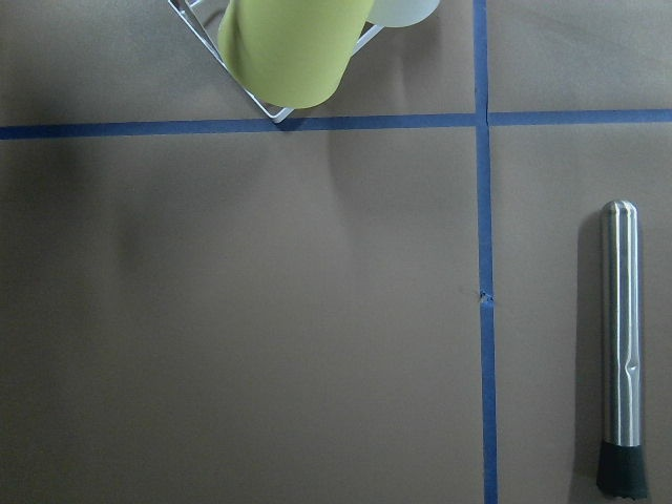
Question: Pixel (329, 277) is how far from the camera in cm? Leave out the unit.
Answer: 36.6

Question: Estimate how far from the lens pixel (61, 298) is. Give it in cm. Leave out the unit.
Answer: 36.8

Question: Along the viewing direction, how far away is pixel (193, 137) in cm? Leave out the unit.
Answer: 36.9

